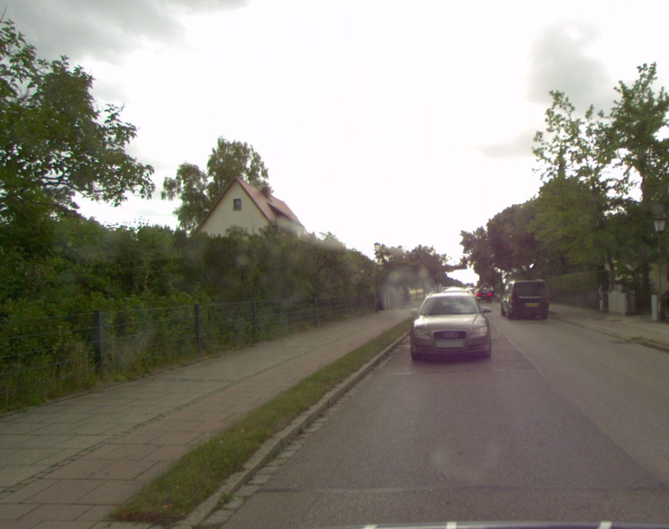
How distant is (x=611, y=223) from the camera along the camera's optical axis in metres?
24.6

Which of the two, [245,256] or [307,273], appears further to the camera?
[307,273]

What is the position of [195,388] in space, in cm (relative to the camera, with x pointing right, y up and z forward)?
(-205, -198, 791)

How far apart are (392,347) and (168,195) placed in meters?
43.8

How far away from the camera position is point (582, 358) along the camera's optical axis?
927cm

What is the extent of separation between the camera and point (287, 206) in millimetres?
43853

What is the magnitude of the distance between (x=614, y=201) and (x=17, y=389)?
22.8m

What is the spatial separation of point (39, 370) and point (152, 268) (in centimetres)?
445

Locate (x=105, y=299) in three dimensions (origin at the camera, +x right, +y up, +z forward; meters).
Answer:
(-4.07, -0.72, 10.01)

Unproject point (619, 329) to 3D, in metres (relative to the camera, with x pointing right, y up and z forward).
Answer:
(10.36, -2.35, 14.59)

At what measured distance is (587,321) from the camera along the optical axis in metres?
18.4

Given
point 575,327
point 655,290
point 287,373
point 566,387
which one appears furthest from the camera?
point 655,290

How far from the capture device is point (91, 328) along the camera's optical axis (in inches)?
327

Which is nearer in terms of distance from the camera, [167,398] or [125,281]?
[167,398]

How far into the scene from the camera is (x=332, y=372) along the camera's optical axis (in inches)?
336

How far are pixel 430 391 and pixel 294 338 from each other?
7773 mm

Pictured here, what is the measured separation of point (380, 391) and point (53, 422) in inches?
163

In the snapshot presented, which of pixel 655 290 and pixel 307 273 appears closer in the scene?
pixel 307 273

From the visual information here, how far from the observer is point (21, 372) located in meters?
7.12

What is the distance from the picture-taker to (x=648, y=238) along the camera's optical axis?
67.6 ft

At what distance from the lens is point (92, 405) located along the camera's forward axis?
23.3 feet

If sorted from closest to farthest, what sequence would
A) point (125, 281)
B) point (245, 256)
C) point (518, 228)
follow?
point (125, 281) < point (245, 256) < point (518, 228)

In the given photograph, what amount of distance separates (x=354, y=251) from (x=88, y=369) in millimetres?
18624
